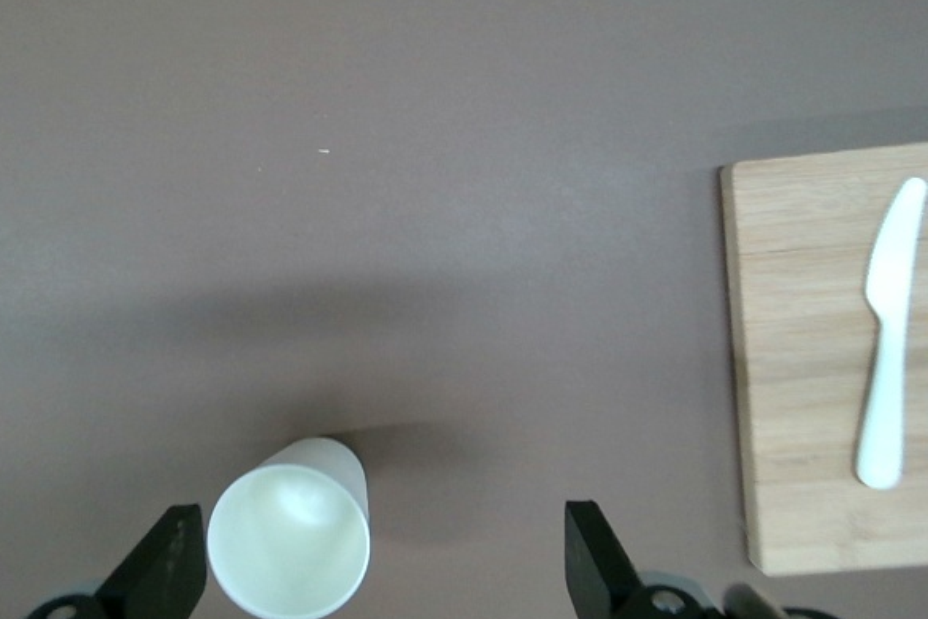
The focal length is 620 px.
If you swept your gaze across the photo from one side edge to the other, which edge, left or right, should you start from to reach the white cup as late as possible?
(a) right
(b) left
Answer: (a) right
Looking at this photo directly, which side of the picture is the wooden cutting board at (803, 215) on, left or right?
(a) left
(b) right
Answer: (b) right
